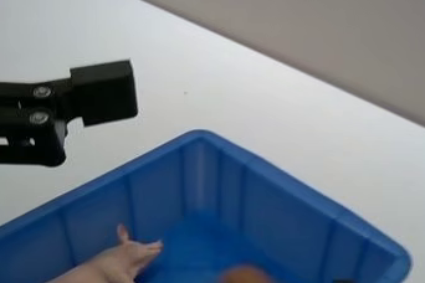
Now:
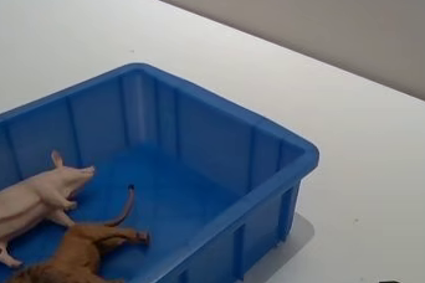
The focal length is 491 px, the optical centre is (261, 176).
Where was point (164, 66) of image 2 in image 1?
[220, 112]
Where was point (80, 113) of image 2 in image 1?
[138, 187]
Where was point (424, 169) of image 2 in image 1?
out of view
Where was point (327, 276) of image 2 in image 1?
out of view
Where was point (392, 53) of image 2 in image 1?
out of view
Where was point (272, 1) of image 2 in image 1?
[336, 43]
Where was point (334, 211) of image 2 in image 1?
out of view
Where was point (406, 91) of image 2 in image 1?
out of view
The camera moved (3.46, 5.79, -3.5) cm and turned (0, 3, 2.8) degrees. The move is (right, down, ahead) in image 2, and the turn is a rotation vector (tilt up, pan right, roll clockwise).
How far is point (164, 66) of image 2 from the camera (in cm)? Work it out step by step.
Same point in image 1: (220, 112)
Lens distortion: small
With the camera's turn undone = (220, 112) rotated by (0, -3, -2.8) degrees = (191, 114)
Shift in y = 114 - 66 = 48 px
Pixels from centre = 114 - 176 = -62 px
Depth = (focal length · move down - pixels from centre · move ahead) / shift = (491 · 5.79 - (-62) · (-3.5)) / 48 = (2842.89 - 217) / 48 = 2625.89 / 48 = 54.7 cm
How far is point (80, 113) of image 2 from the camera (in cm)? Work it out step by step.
Same point in image 1: (138, 187)
Lens distortion: small
With the camera's turn undone = (138, 187) rotated by (0, -3, -2.8) degrees = (111, 194)
Shift in y = 194 - 113 = 81 px
Pixels from centre = 194 - 176 = 18 px
Depth = (focal length · move down - pixels from centre · move ahead) / shift = (491 · 5.79 - 18 · (-3.5)) / 81 = (2842.89 - (-63)) / 81 = 2905.89 / 81 = 35.9 cm
